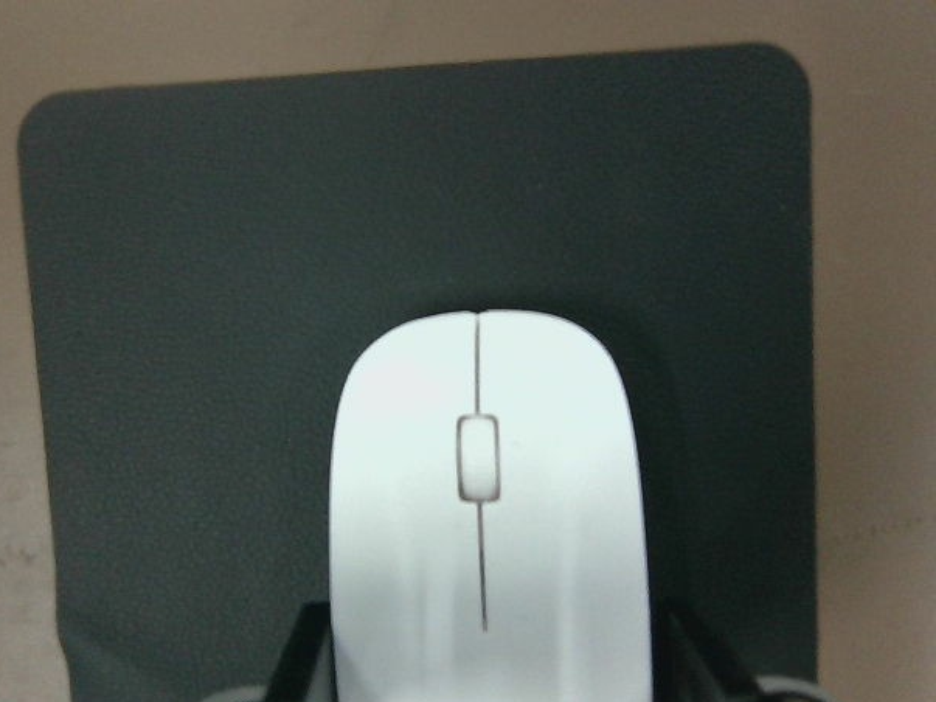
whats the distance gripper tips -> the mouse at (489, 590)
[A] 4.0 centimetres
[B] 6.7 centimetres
A
